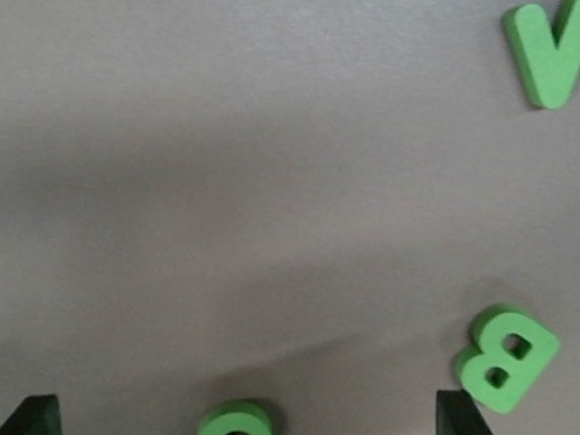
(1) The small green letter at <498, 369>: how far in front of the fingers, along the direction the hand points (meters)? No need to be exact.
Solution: The gripper's remaining advance to be level with the small green letter at <498, 369> is 0.04m.
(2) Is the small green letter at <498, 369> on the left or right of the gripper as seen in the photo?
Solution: With the gripper as reference, the small green letter at <498, 369> sits to the right.
